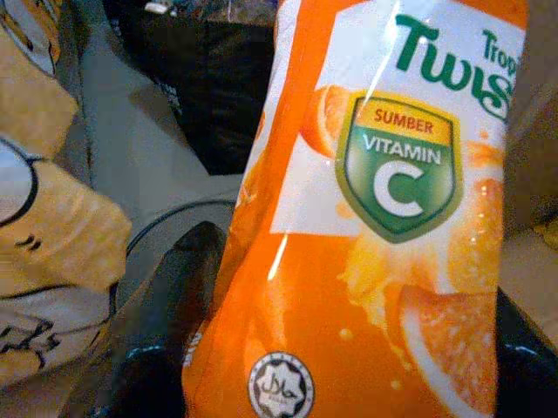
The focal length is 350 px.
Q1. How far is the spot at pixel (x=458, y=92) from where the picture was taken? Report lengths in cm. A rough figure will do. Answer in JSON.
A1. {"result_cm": 6}

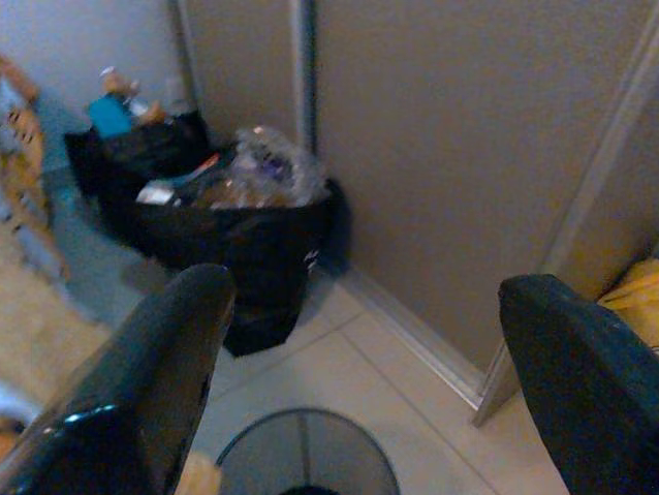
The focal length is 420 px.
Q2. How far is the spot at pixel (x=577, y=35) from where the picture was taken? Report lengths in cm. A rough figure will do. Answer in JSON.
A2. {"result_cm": 46}

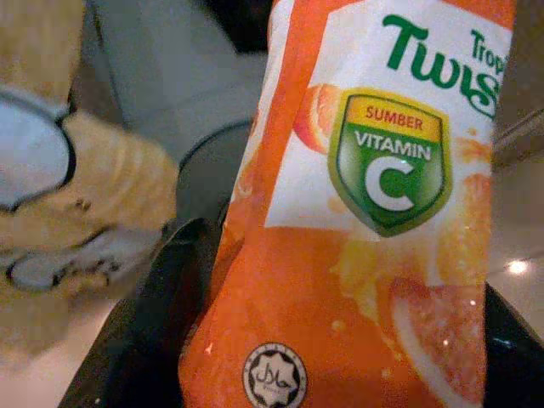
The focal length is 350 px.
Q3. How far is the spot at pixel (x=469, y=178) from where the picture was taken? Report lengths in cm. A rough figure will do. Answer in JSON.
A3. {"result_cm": 6}

